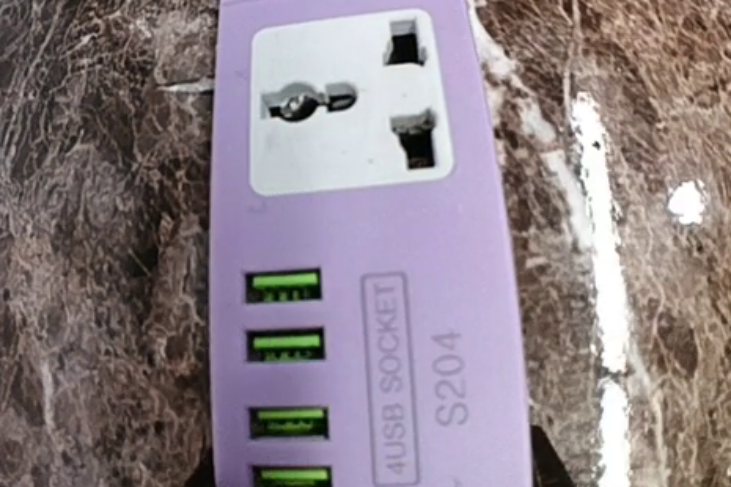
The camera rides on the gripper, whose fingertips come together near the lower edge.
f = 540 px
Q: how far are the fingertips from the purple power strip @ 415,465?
I estimate 1.1 inches.
